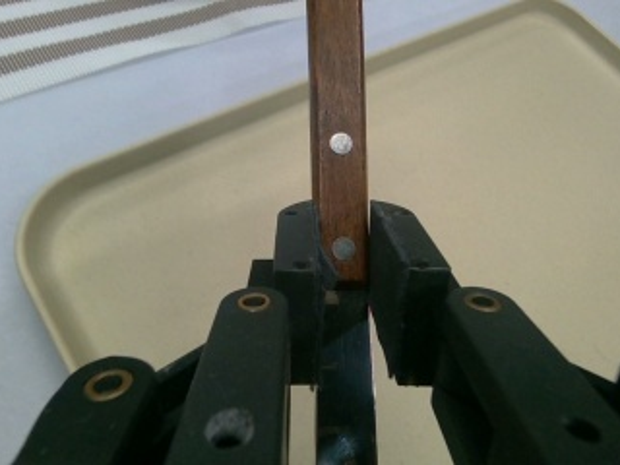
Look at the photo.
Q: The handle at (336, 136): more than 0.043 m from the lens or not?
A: Yep
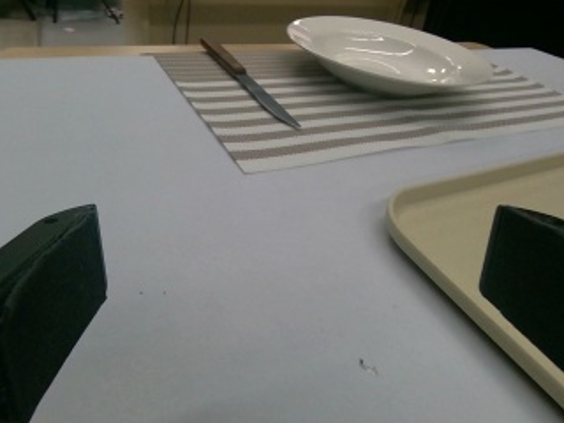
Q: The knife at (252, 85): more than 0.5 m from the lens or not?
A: Nope
